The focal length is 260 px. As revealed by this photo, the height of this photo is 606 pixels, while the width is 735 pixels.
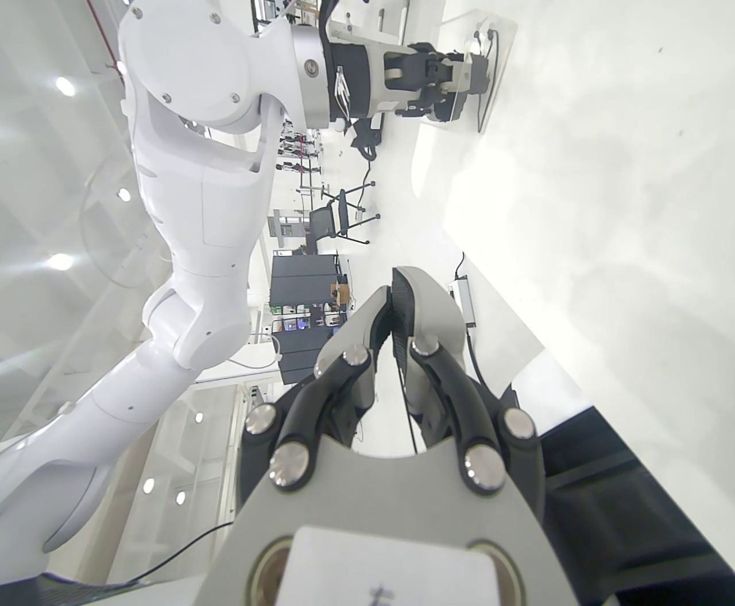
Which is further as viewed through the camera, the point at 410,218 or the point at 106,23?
the point at 106,23

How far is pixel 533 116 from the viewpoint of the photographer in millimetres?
217

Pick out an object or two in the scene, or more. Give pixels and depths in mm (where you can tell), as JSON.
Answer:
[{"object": "thin black zip tie", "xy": [407, 414]}, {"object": "box", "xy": [494, 63], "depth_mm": 255}]

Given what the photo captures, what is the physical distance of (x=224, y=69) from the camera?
19.2 centimetres

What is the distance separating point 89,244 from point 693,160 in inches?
246.45

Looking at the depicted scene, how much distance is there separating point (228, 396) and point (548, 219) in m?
6.823

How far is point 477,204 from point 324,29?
216mm

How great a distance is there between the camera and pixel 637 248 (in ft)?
0.512

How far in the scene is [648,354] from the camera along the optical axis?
6.04 inches

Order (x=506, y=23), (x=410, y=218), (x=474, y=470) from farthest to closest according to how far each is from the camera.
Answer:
(x=410, y=218)
(x=506, y=23)
(x=474, y=470)

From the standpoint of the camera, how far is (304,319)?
4.486 meters

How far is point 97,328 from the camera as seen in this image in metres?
4.020

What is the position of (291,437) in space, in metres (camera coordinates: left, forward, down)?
(0.024, 0.062, 0.037)

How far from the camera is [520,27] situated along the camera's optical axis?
22.3cm

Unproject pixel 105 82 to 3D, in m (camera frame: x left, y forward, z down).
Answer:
(4.976, 4.454, -3.528)

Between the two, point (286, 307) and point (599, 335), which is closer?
point (599, 335)

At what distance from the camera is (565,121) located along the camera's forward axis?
0.630 feet

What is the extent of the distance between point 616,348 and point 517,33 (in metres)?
0.274
